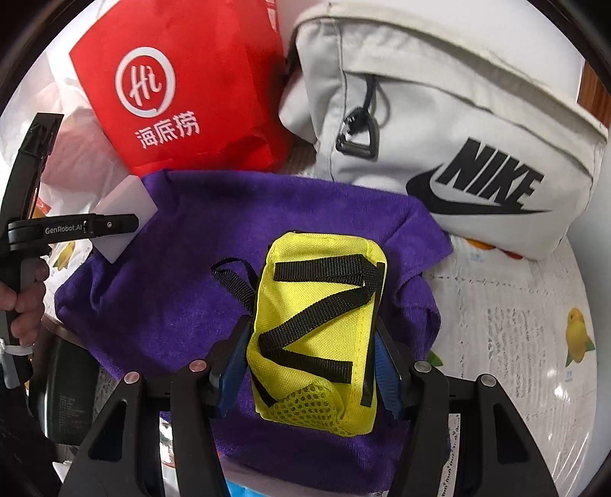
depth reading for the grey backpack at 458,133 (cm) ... 11.9
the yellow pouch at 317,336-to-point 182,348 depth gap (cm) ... 5.0
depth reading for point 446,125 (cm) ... 11.9
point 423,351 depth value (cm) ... 11.6
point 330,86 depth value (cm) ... 14.8
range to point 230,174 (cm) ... 21.4
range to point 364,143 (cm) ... 15.6
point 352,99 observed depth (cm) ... 14.4
